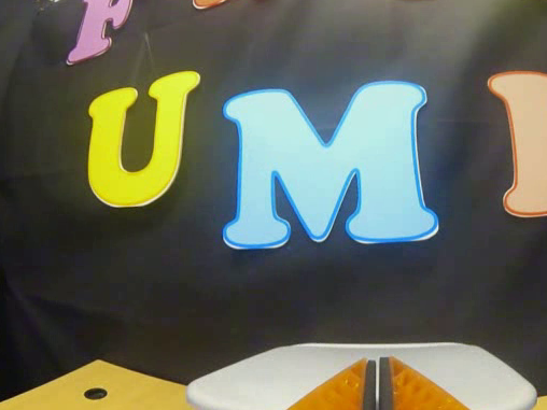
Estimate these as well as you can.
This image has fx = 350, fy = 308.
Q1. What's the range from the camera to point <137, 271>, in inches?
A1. 25.5

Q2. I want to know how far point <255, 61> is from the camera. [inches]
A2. 22.9

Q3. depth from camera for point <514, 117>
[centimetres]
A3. 44.4

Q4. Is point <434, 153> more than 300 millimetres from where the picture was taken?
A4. Yes

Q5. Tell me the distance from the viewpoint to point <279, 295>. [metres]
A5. 0.553

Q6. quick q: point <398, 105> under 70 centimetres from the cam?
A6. Yes

